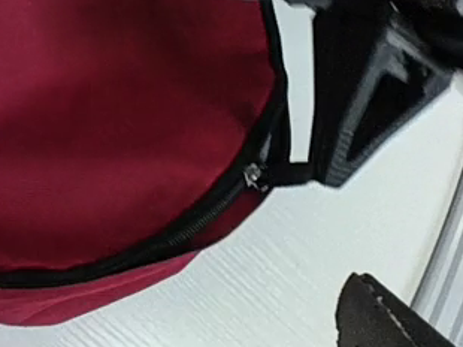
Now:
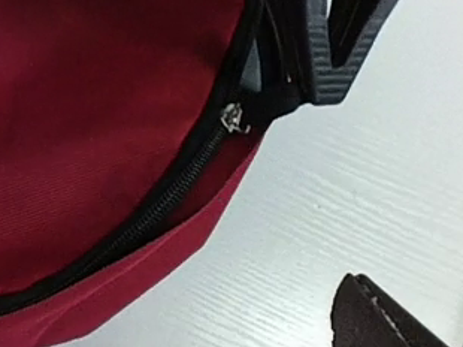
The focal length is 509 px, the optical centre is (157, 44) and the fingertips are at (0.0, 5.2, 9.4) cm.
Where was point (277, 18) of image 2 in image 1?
[319, 110]
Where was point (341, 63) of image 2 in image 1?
[349, 159]
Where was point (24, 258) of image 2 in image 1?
[64, 246]
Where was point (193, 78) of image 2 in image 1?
[228, 133]
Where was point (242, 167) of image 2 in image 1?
[247, 217]
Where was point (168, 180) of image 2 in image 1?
[197, 210]
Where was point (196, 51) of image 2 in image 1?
[232, 112]
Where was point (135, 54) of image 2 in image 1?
[185, 101]
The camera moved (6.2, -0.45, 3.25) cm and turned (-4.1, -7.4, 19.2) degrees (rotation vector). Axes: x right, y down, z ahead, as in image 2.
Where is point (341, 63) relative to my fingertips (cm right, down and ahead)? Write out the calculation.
Match in image 1: (349, 159)
Lens distortion: too large to triangulate
Depth ≈ 18.1 cm
Right of the camera ≈ 6.8 cm
Down from the camera ≈ 0.7 cm
Offset = (right, down, depth) - fingertips = (6.8, 0.7, 18.1) - (0.0, 5.2, 9.4) = (6.8, -4.5, 8.7) cm
Is that point where the fingertips would close? no
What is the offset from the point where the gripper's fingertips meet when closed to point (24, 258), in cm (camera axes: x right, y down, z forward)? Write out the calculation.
Match in image 1: (64, 246)
Lens distortion: noticeable, but triangulation still works here
Without the rotation = (64, 246) rotated by (4.1, 7.4, -19.2) degrees = (194, 212)
Disparity in x = 194 - 24 = 170 px
Pixels from centre = 194 - 157 = 37 px
Depth = (focal length * move right - pixels from centre * move ahead) / disparity = (509 * 6.2 - 37 * 3.25) / 170 = (3155.8 - 120.25) / 170 = 3035.55 / 170 = 17.9 cm
Right of the camera ≈ -5.1 cm
Down from the camera ≈ 8.2 cm
Offset = (right, down, depth) - fingertips = (-5.1, 8.2, 17.9) - (0.0, 5.2, 9.4) = (-5.1, 3.0, 8.5) cm
Is that point where the fingertips would close? no
